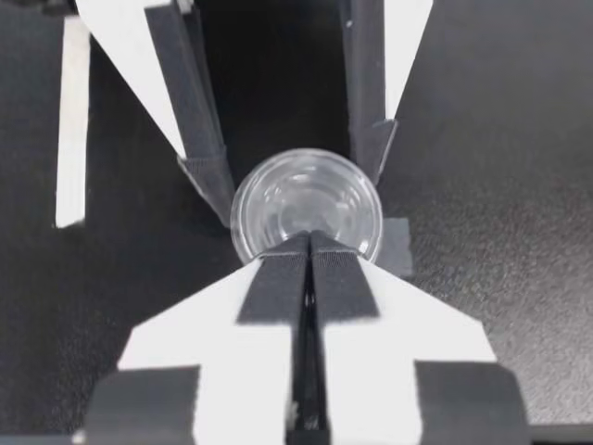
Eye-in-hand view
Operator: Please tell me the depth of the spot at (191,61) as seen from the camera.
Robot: That's 14.1 centimetres.
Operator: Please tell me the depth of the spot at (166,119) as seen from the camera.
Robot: That's 14.8 centimetres.
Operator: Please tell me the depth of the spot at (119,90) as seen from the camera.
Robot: That's 20.0 centimetres.
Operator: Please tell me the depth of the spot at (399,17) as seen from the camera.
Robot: That's 13.9 centimetres.
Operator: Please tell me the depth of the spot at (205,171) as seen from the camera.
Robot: That's 16.0 centimetres.
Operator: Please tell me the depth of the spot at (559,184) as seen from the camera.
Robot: That's 21.4 centimetres.
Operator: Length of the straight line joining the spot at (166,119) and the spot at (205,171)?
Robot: Just about 1.9 centimetres.
